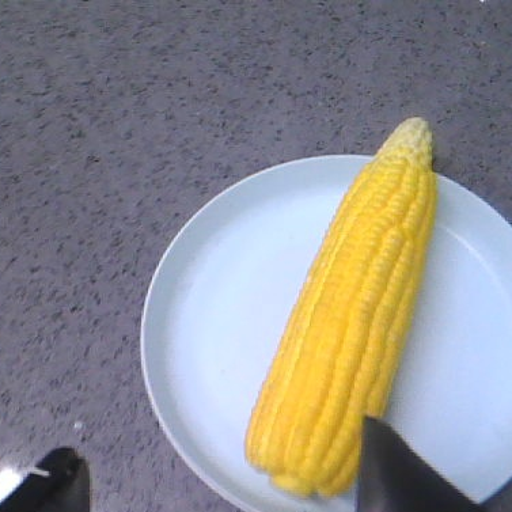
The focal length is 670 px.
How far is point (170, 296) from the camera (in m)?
0.331
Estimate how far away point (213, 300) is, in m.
0.334
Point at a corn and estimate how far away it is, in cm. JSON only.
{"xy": [334, 366], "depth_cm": 27.4}
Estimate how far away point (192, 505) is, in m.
0.303
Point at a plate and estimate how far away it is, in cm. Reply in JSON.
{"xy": [473, 397], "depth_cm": 30.0}
